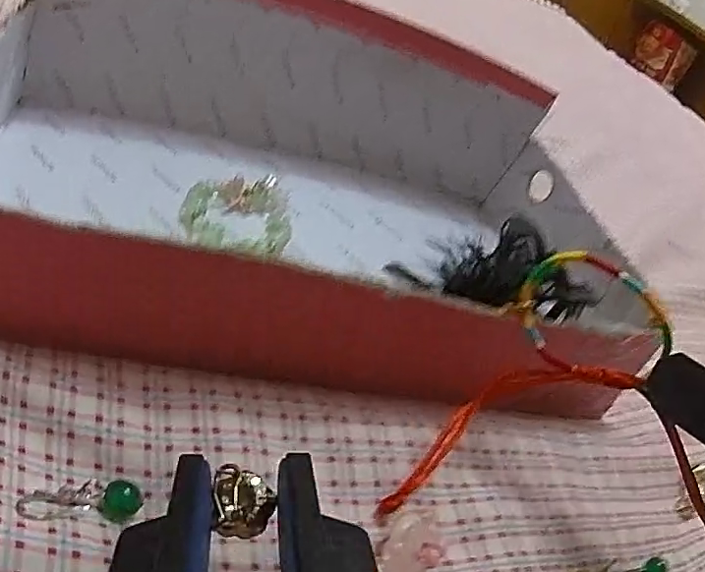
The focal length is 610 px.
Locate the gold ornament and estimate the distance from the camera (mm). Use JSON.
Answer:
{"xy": [241, 500], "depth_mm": 110}

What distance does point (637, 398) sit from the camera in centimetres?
26.8

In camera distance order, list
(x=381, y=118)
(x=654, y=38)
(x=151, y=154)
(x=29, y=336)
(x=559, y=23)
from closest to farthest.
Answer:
(x=29, y=336) → (x=151, y=154) → (x=381, y=118) → (x=559, y=23) → (x=654, y=38)

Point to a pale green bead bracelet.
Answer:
(236,213)

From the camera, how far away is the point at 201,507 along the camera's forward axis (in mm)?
95

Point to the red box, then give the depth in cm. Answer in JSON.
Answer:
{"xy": [231, 312], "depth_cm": 15.2}

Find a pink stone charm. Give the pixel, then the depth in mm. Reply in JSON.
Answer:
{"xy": [413, 547], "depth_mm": 147}

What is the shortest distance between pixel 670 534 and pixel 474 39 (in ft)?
2.07

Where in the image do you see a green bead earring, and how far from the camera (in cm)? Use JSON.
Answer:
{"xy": [93, 500], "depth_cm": 12.4}

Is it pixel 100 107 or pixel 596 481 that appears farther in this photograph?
pixel 100 107

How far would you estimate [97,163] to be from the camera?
0.755ft

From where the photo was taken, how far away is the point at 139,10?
0.24 meters

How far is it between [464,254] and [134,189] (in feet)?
0.54

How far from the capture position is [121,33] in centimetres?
24.2

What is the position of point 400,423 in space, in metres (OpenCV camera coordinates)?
(0.015, 0.042, 0.183)

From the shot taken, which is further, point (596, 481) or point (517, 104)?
point (517, 104)

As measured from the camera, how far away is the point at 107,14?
0.23 m

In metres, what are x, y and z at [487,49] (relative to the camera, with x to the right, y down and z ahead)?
(0.171, -0.285, 0.683)

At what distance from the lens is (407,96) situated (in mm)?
304

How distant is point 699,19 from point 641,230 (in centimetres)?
227.8

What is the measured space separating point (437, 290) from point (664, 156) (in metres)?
0.58

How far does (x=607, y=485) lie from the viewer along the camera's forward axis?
207 mm
